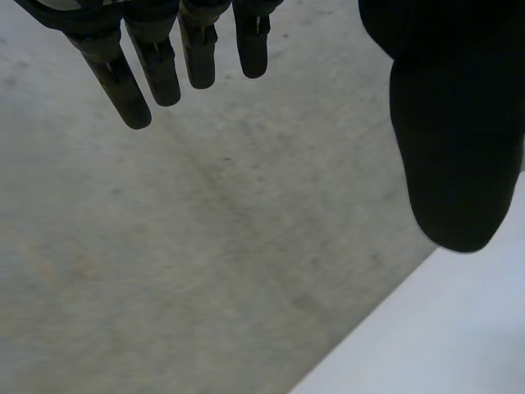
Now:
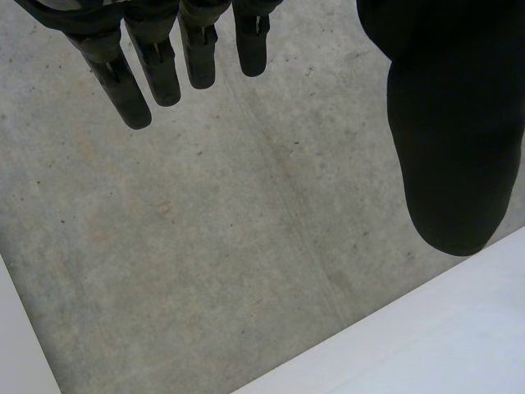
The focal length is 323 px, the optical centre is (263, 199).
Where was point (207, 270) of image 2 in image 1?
[148, 327]
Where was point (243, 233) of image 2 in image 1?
[183, 274]
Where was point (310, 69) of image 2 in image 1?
[227, 78]
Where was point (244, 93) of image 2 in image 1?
[157, 116]
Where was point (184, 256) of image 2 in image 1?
[116, 317]
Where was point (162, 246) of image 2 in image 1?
[85, 311]
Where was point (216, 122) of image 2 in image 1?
[130, 153]
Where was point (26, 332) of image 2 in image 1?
out of view
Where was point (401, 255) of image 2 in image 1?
[367, 260]
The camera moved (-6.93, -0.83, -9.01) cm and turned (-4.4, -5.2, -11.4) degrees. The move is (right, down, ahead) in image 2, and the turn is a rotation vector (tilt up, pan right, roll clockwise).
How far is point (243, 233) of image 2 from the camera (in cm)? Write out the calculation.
Match in image 1: (183, 274)
Lens distortion: small
Corrected for the turn = (183, 274) rotated by (4.4, 5.2, 11.4) degrees = (204, 233)
Shift in x = 204 - 243 = -39 px
Pixels from centre = 204 - 263 = -59 px
Depth = (focal length * move right - pixels from centre * move ahead) / shift = (323 * (-6.93) - (-59) * (-9.01)) / (-39) = (-2238.39 - 531.59) / (-39) = -2769.98 / (-39) = 71.0 cm
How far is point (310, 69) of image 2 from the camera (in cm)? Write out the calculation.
Match in image 1: (227, 78)
Lens distortion: small
Corrected for the turn = (227, 78) rotated by (4.4, 5.2, 11.4) degrees = (283, 47)
Shift in x = 283 - 310 = -27 px
Pixels from centre = 283 - 263 = 20 px
Depth = (focal length * move right - pixels from centre * move ahead) / shift = (323 * (-6.93) - 20 * (-9.01)) / (-27) = (-2238.39 - (-180.2)) / (-27) = -2058.19 / (-27) = 76.2 cm
